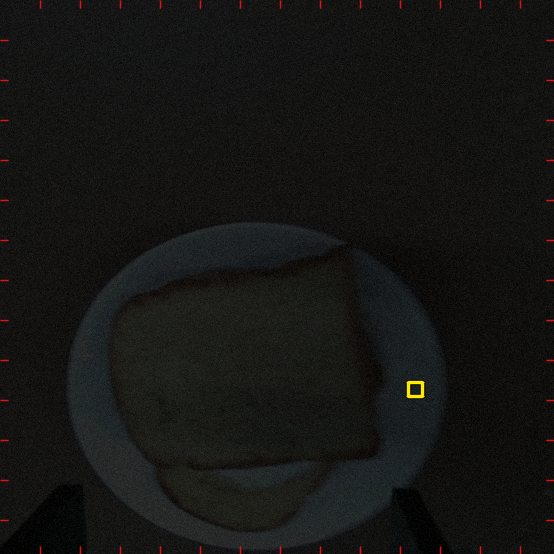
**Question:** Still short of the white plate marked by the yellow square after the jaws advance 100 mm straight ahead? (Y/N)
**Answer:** Y

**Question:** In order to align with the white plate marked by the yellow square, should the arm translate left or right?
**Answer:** I'd say right.

